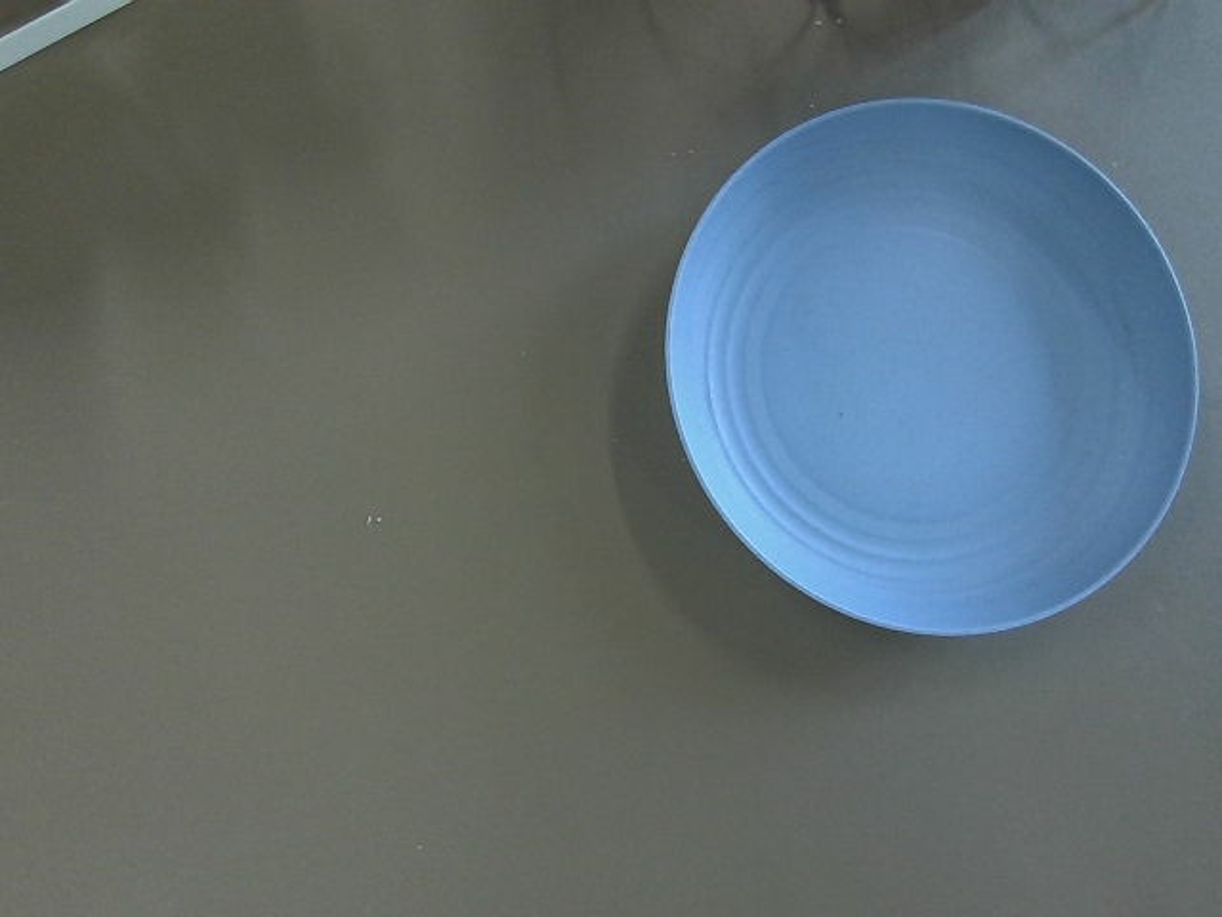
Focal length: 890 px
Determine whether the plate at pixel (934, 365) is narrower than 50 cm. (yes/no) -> Yes
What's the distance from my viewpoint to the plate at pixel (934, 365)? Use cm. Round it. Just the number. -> 39
